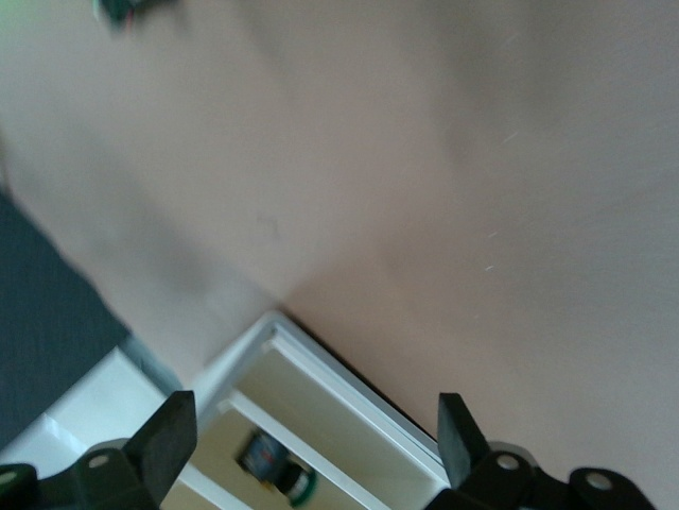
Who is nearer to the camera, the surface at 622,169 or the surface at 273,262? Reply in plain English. the surface at 622,169
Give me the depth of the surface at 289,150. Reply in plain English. Roughly 11 inches from the viewpoint.
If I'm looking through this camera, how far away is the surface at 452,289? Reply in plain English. It's 11 inches away.
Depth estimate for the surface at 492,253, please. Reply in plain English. 10 inches, roughly.
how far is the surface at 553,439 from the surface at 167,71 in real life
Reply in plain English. That's roughly 16 inches.
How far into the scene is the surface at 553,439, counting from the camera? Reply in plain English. Around 13 inches.
